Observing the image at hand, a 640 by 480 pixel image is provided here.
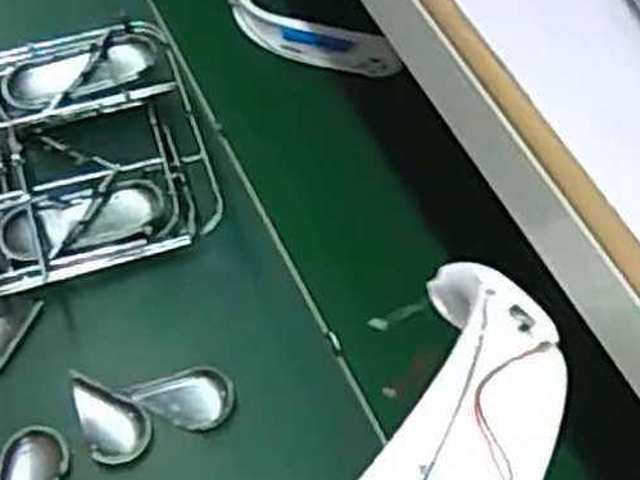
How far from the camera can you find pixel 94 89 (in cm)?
77.8

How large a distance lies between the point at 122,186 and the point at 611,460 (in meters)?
0.490

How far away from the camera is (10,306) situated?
2.468 ft

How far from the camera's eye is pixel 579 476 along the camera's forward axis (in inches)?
32.02

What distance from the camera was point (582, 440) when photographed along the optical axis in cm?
81.0

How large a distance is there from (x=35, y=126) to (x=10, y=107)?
38mm

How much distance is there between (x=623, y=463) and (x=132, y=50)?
22.42 inches

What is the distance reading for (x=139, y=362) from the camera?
795 millimetres

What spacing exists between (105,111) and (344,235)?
13.50 inches

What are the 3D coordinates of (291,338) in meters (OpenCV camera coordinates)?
(-0.025, 0.085, 0.796)

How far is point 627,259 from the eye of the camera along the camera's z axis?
12.55 inches

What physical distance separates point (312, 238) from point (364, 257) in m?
0.066

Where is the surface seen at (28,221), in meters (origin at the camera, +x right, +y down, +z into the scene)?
(-0.250, -0.017, 0.756)

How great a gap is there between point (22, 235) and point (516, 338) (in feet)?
1.756

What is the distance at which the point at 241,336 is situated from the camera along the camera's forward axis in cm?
79.9

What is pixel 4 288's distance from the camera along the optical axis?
70.3 centimetres

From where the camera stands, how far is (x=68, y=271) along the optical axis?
725 mm

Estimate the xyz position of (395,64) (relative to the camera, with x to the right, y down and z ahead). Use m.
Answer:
(0.077, -0.178, 0.888)
